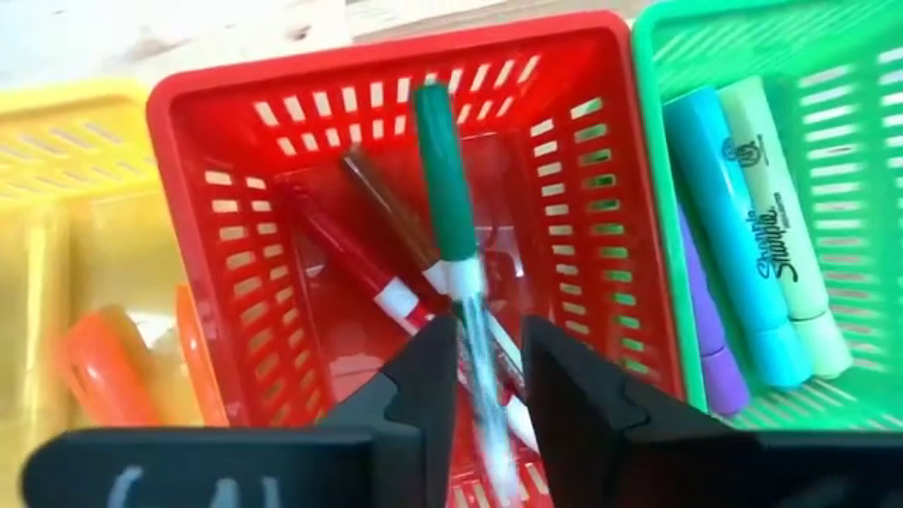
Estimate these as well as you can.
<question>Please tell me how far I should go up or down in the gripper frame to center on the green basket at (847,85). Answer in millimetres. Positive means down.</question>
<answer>-58</answer>
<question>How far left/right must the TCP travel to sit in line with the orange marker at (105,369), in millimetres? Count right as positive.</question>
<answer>-120</answer>
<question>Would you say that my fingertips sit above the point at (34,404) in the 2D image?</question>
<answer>yes</answer>
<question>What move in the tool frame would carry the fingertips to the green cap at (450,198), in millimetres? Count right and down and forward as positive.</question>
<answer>-11, -30, 16</answer>
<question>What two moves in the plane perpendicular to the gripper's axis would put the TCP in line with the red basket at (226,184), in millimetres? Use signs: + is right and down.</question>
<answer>-68, -33</answer>
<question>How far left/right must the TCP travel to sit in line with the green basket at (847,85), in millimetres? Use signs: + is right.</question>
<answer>129</answer>
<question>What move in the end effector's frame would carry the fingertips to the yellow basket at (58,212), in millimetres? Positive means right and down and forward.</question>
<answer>-132, -21, 38</answer>
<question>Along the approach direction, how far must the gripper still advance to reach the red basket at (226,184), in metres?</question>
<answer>0.018</answer>
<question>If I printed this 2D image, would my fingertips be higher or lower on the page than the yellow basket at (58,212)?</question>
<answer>lower</answer>
